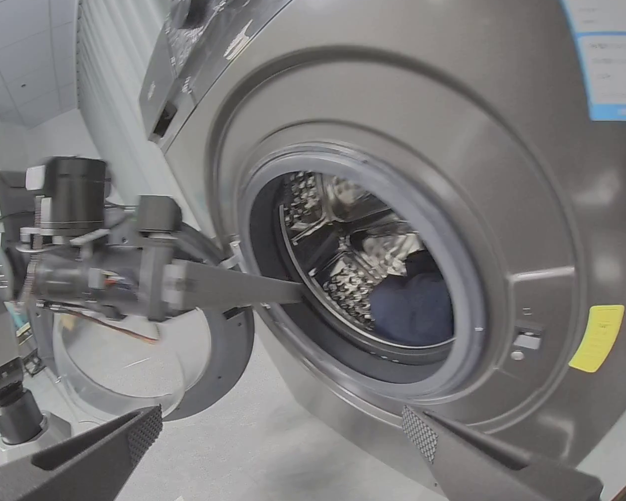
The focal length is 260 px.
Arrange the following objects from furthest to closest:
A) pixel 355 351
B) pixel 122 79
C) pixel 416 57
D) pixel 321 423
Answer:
pixel 122 79 → pixel 321 423 → pixel 355 351 → pixel 416 57

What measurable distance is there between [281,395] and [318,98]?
797mm

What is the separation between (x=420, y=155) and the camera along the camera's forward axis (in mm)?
155

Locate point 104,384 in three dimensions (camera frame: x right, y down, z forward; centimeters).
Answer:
(-42.6, 27.1, 37.9)

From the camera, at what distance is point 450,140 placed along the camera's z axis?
13.5 cm

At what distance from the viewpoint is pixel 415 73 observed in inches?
4.91

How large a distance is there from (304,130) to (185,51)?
15.8cm

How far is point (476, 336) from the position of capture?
7.08 inches

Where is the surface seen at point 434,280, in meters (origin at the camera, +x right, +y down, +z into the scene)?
(0.201, 0.046, 0.408)

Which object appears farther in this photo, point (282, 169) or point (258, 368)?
point (258, 368)

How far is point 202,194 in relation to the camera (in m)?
0.376

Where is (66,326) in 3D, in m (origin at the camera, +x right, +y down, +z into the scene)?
(-0.444, 0.130, 0.326)

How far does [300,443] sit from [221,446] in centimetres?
25.4

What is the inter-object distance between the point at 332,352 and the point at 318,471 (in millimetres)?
363

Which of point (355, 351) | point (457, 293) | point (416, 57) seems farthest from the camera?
point (355, 351)

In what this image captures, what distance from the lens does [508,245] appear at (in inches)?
5.53

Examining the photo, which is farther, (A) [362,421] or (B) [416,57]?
(A) [362,421]

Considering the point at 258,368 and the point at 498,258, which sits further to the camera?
the point at 258,368

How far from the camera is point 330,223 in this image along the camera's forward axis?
66.5cm

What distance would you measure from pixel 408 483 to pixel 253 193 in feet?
2.026

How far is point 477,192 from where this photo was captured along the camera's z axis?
141mm

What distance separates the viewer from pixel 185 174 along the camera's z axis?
383 mm

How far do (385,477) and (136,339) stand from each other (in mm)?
590
